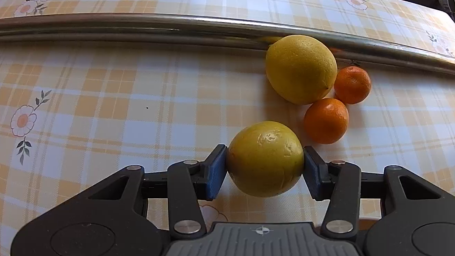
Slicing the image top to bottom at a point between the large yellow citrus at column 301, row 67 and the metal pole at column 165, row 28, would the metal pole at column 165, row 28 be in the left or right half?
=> left
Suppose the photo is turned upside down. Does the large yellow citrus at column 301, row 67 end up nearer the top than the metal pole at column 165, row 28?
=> yes
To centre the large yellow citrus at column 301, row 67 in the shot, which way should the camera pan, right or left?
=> right
